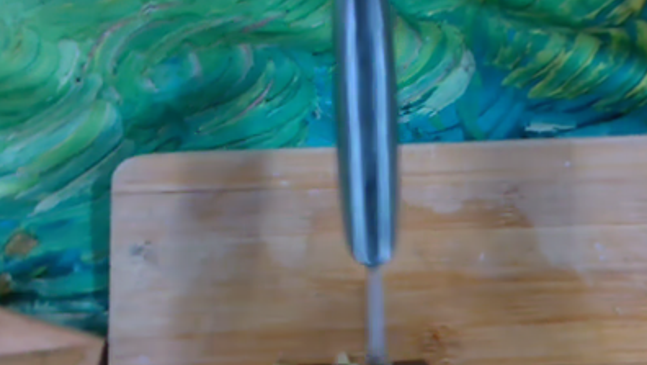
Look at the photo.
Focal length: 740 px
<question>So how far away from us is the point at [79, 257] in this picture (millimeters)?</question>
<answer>Somewhere near 332 millimeters.</answer>
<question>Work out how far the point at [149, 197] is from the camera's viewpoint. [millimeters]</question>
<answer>The point at [149, 197] sits about 324 millimeters away.</answer>
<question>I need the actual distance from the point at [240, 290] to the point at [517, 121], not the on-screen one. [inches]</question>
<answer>They're about 5.5 inches apart.</answer>
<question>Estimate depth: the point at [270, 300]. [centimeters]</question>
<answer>31.6 centimeters.</answer>
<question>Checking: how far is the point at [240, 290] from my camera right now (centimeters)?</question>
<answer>Roughly 31.7 centimeters from the viewpoint.</answer>
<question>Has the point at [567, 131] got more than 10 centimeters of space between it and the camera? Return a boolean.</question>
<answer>true</answer>
